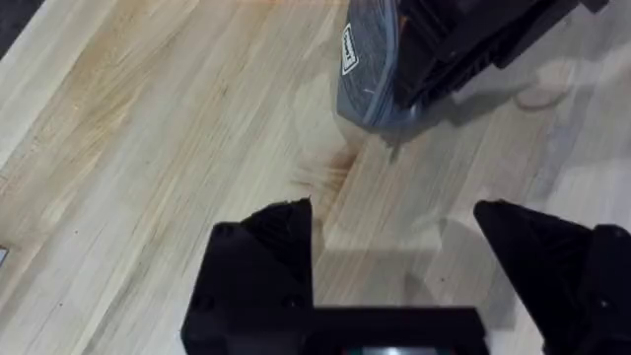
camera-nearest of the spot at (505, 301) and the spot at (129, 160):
the spot at (505, 301)
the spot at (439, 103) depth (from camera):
32.1cm
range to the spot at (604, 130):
29.7cm
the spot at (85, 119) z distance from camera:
36.3cm
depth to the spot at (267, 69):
35.2cm
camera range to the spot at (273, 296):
14.1cm
